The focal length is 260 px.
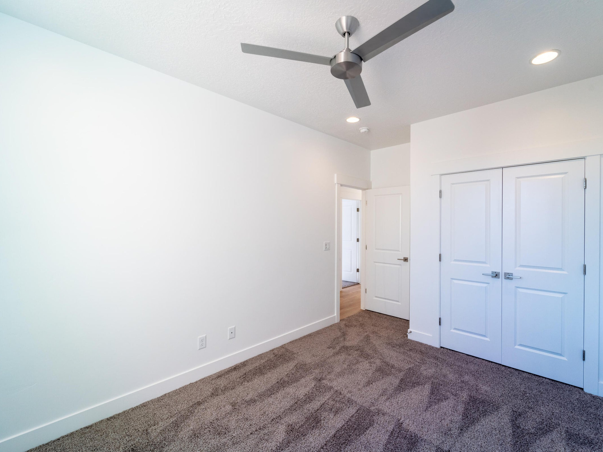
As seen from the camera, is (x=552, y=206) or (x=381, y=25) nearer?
(x=381, y=25)

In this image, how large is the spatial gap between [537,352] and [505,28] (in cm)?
275

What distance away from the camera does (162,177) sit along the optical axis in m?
2.32

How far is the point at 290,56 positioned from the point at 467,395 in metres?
2.88

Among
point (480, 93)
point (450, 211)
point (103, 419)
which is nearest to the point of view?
point (103, 419)

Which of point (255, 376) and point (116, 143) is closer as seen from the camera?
point (116, 143)

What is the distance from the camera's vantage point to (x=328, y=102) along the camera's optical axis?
2.70 meters

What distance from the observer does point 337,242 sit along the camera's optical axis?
3.84 meters

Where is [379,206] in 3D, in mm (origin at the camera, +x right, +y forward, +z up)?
(1284, 4244, 319)

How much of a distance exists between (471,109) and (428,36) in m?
1.46

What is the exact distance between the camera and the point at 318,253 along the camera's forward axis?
359cm

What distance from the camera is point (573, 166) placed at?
221cm

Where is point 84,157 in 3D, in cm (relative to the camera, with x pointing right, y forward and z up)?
(-154, 196, 49)

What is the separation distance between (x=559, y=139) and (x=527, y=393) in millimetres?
2257

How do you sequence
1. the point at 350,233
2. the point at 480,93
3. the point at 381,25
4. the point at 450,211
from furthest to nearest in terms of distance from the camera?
the point at 350,233 > the point at 450,211 > the point at 480,93 > the point at 381,25

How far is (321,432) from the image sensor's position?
71.5 inches

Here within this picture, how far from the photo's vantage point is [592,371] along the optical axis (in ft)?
6.92

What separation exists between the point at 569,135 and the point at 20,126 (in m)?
4.20

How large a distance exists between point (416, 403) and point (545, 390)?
118 centimetres

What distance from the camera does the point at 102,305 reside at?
2033 mm

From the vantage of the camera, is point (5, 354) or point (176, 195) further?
point (176, 195)

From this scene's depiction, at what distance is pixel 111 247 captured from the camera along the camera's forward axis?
6.80 ft

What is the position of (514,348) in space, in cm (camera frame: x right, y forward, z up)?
(212, 252, -123)
